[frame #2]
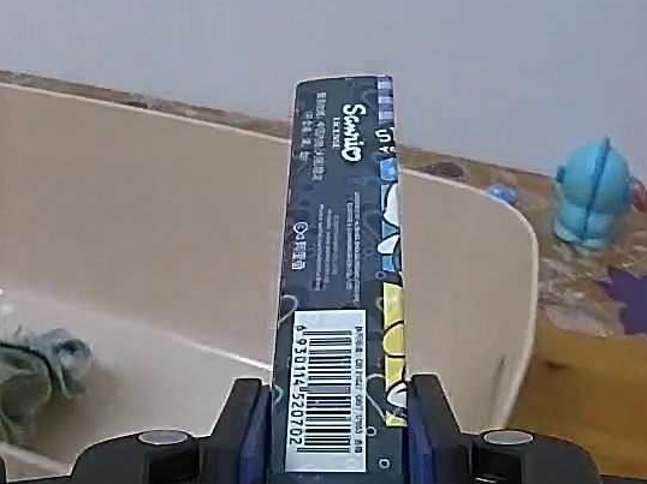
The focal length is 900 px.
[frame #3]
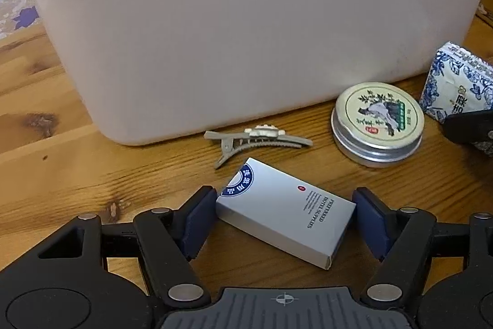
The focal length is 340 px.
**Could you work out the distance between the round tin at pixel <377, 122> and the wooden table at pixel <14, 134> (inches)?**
around 10.2 inches

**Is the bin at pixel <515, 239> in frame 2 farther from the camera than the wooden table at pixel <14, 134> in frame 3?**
yes

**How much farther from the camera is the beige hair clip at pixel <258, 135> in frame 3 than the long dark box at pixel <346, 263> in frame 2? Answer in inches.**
1.7 inches

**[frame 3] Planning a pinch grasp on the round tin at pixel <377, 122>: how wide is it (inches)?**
around 2.1 inches

